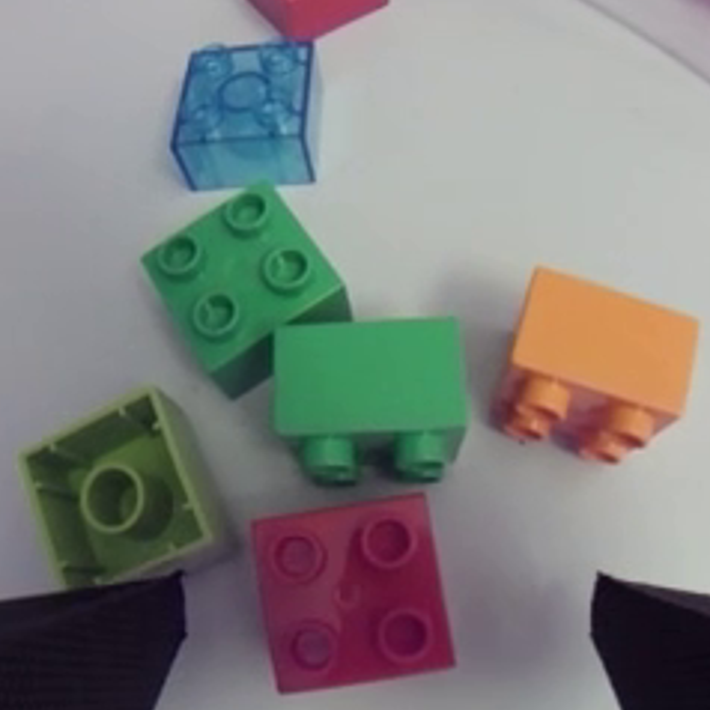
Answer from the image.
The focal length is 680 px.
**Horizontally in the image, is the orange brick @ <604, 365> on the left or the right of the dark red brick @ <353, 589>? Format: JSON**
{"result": "right"}

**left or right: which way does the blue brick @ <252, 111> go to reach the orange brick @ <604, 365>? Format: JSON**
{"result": "right"}

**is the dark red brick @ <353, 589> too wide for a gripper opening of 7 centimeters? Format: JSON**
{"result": false}

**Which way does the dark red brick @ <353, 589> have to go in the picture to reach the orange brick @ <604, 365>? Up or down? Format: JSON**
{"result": "up"}

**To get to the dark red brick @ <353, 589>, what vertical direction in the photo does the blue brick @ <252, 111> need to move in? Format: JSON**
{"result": "down"}

